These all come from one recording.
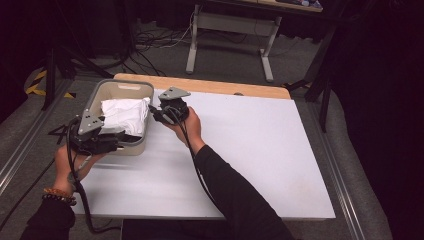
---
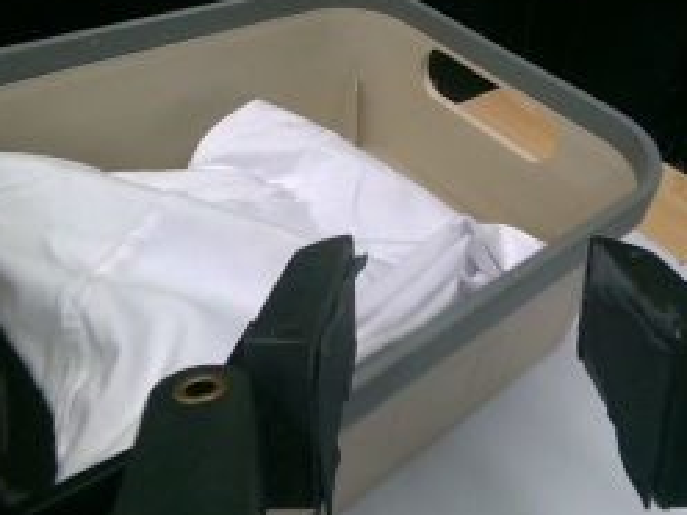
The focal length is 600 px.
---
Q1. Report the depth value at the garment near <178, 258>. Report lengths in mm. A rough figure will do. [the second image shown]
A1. 203 millimetres

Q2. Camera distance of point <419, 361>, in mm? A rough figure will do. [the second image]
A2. 143 millimetres

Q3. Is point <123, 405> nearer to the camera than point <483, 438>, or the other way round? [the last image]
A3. point <123, 405>

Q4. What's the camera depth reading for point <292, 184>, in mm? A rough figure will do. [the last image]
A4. 261 millimetres

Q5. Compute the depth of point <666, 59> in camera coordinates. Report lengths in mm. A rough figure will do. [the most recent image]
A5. 1239 millimetres

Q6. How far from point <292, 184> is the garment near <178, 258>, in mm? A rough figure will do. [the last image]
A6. 73 millimetres

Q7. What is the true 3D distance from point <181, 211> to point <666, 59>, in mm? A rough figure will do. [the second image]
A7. 1345 millimetres

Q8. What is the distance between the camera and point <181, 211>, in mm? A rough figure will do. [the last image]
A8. 217 millimetres

